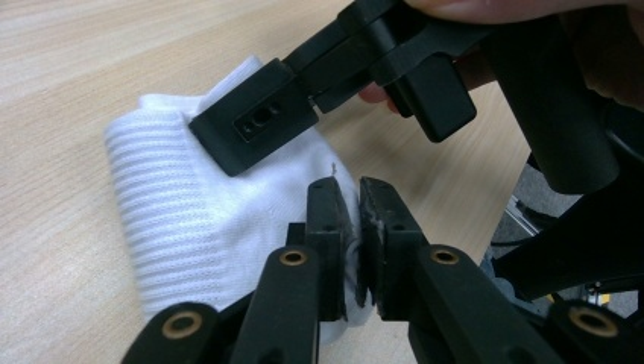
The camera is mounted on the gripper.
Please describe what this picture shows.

A black gripper and a second black device held by a person are both positioned at a folded white ribbed fabric item on a light wooden surface.

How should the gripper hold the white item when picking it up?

Gently but firmly, by its folded fabric.

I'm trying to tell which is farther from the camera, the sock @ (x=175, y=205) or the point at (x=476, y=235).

The point at (x=476, y=235)

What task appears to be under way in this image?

A soft fabric item appears to be in the process of being grasped or folded.

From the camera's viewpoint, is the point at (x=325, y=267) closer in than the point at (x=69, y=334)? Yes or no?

Yes

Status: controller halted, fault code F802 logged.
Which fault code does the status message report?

F802

